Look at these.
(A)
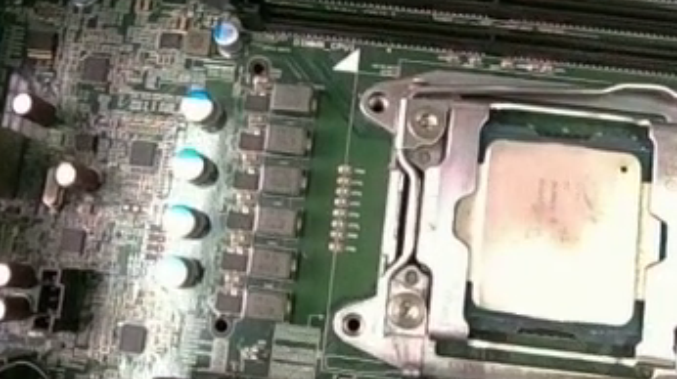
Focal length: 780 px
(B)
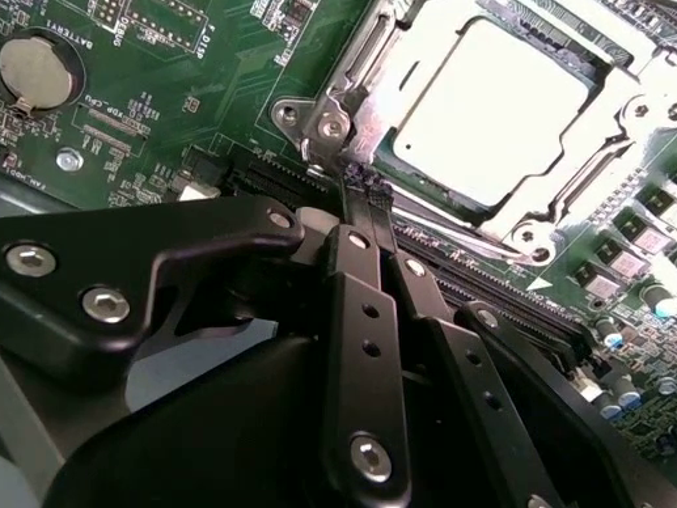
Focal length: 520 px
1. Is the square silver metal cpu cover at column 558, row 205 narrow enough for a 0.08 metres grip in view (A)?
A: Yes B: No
A
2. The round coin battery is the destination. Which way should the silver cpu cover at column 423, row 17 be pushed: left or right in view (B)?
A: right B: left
B
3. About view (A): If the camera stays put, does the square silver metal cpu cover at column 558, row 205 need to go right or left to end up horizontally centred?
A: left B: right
A
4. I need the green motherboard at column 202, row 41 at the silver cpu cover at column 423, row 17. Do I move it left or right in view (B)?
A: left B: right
B
